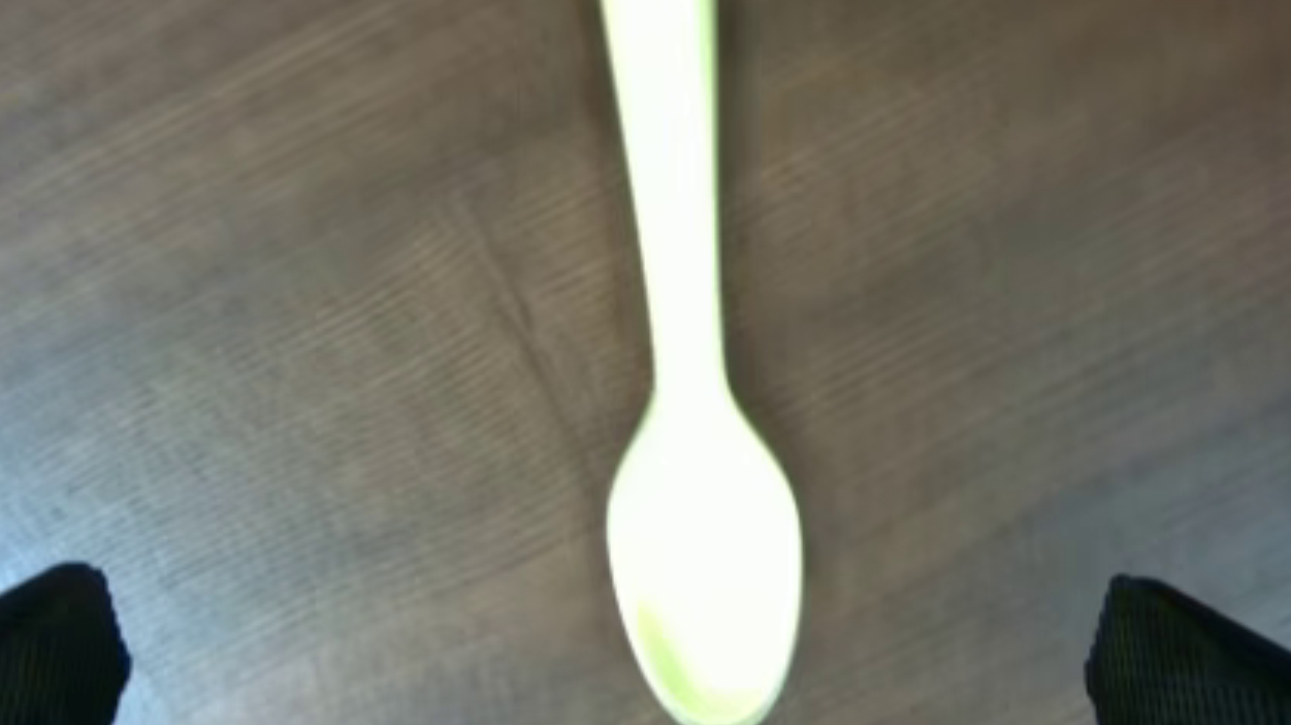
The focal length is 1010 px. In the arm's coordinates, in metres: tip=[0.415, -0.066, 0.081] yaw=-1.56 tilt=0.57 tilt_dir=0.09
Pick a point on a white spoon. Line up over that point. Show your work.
White spoon: at (698, 506)
Spot straight below the gripper: (630, 514)
Offset right in the image ~ 0.012 m
Offset up in the image ~ 0.002 m
Image right, in the arm's axes = (cos(yaw), sin(yaw)) = (cos(-1.56), sin(-1.56)) = (0.011, -1.000)
Image up, in the arm's axes = (-sin(yaw), cos(yaw)) = (1.000, 0.011)
Move = offset right * image right + offset up * image up = 0.012 * (0.011, -1.000) + 0.002 * (1.000, 0.011) = (0.002, -0.012) m
Target = tip + move = (0.415, -0.066) + (0.002, -0.012) = (0.417, -0.078) m
Length of the move = sqrt(0.002**2 + (-0.012)**2) = 0.012 m
Already lined up (within 0.02 m)? 0.012 < 0.02, so yes
